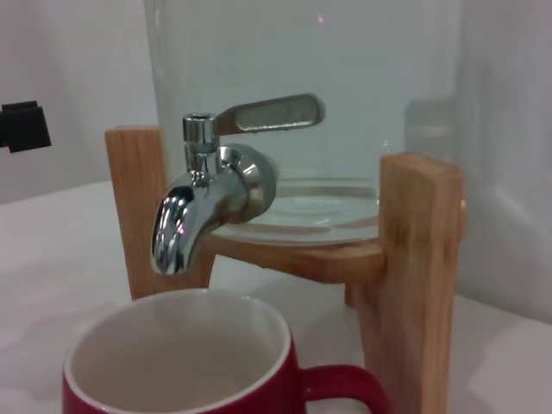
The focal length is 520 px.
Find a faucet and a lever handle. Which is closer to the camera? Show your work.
Faucet: at (227, 185), depth ~ 20.3 cm
Lever handle: at (297, 111), depth ~ 17.2 cm
Comparison: 17.2 < 20.3
Closer: lever handle
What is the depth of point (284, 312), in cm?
38.1
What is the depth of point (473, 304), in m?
0.386
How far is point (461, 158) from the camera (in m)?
0.371
